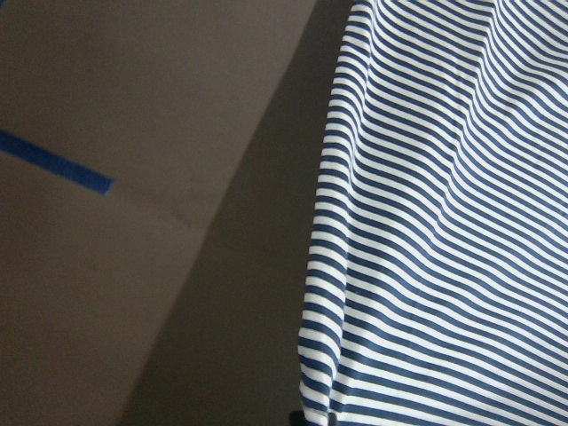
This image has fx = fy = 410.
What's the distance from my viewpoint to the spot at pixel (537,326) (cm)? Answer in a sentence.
The spot at pixel (537,326) has a depth from the camera of 24.3 cm.
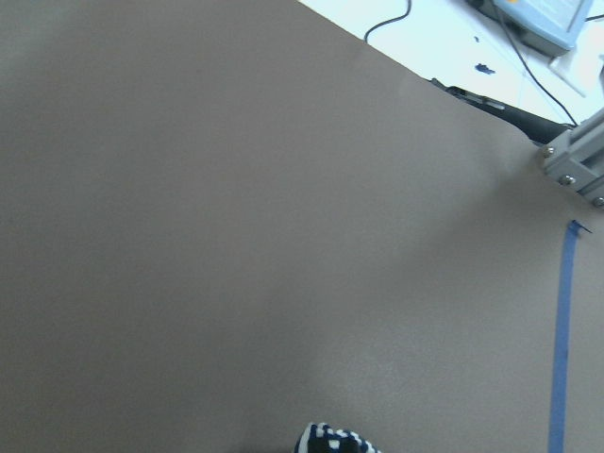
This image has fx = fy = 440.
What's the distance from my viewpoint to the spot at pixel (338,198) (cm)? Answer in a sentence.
The spot at pixel (338,198) has a depth from the camera of 26.2 cm.
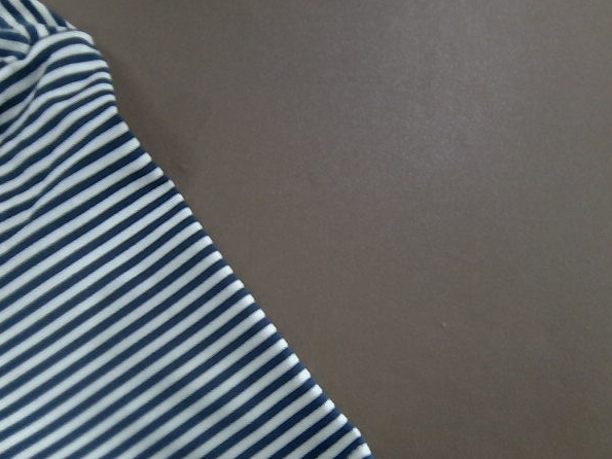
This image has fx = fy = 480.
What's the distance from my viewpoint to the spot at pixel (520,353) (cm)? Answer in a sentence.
The spot at pixel (520,353) has a depth from the camera of 16.1 cm.
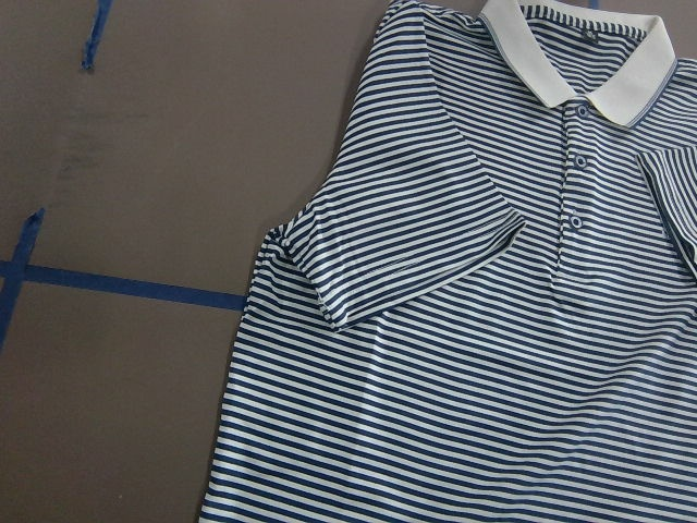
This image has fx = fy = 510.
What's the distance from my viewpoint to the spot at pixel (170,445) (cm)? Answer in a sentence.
The spot at pixel (170,445) has a depth from the camera of 29.5 cm.
